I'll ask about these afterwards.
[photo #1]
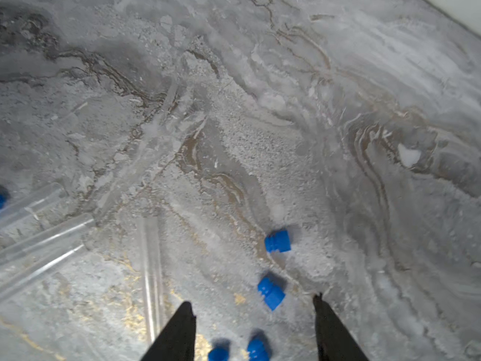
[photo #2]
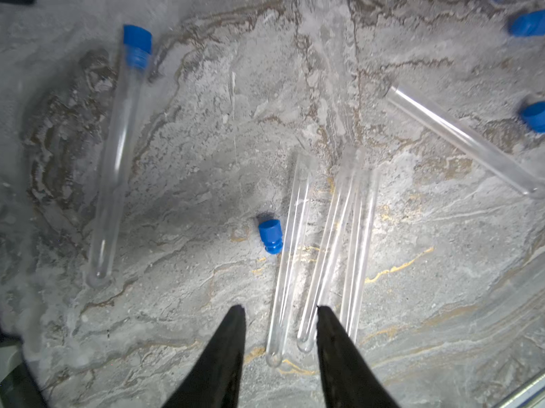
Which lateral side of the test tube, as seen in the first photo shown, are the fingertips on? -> Right.
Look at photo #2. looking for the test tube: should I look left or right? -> Right.
